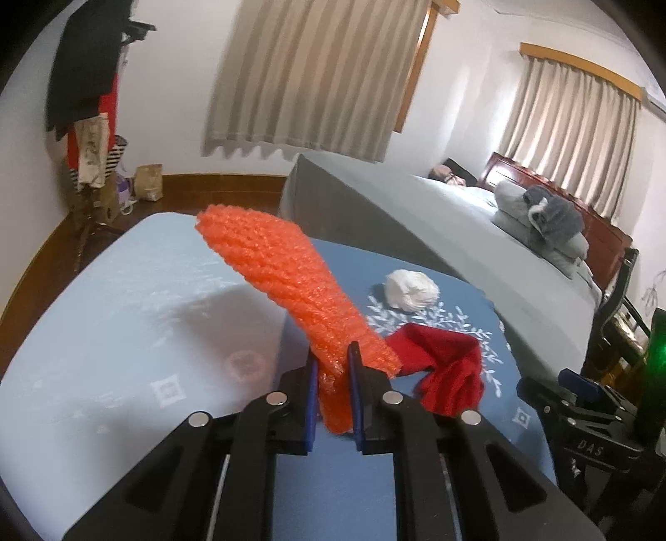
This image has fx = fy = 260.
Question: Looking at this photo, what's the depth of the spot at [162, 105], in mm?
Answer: It's 1136 millimetres away.

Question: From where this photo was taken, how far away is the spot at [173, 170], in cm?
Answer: 149.9 centimetres, roughly.

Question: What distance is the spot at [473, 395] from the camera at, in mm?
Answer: Approximately 174 millimetres.

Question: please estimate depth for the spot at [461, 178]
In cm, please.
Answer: 239.5 centimetres or so.

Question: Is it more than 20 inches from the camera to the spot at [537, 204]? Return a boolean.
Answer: True

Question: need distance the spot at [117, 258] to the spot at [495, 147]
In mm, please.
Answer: Estimated: 3147 millimetres.

